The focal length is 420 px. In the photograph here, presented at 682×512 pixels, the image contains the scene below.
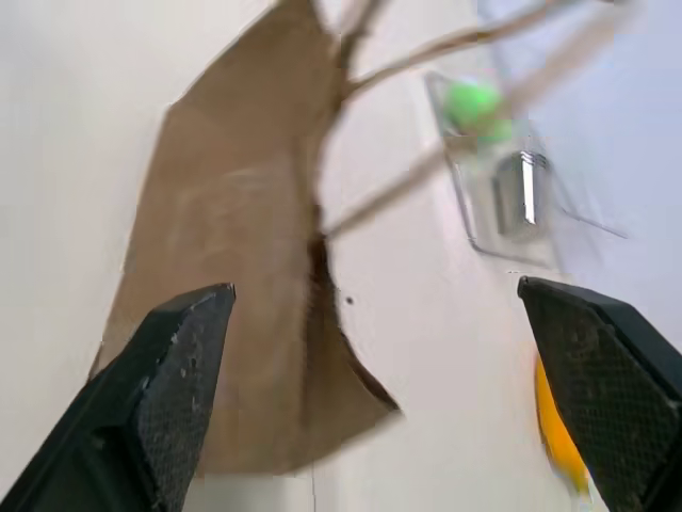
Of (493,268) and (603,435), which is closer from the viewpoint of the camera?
(603,435)

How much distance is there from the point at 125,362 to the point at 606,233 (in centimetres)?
57.8

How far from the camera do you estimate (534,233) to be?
1.574 ft

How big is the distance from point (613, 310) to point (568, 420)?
2.5 cm

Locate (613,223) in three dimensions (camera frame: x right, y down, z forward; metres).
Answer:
(0.337, -0.041, 0.508)

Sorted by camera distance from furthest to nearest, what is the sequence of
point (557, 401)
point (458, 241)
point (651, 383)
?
1. point (458, 241)
2. point (557, 401)
3. point (651, 383)

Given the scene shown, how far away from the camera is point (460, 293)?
1.355 feet

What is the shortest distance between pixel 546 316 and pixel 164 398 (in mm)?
77

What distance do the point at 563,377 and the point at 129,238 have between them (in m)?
0.224

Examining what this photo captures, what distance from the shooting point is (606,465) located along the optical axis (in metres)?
0.071

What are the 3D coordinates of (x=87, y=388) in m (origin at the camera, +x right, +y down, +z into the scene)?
(-0.037, 0.020, 0.063)

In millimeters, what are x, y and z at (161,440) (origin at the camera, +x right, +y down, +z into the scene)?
(-27, 28, 64)

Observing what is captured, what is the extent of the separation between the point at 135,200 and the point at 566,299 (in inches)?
9.27

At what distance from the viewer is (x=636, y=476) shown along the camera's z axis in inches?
2.52

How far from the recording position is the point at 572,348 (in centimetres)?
8.1

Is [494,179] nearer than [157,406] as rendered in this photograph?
No

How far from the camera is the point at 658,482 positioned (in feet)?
0.204

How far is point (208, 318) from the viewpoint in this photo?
86mm

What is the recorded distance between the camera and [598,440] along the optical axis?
0.240 feet

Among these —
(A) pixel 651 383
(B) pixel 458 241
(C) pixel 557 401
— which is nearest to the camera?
(A) pixel 651 383

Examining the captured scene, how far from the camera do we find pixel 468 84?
0.491 m

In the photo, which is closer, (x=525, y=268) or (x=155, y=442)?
(x=155, y=442)

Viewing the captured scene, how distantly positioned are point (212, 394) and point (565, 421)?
0.072m
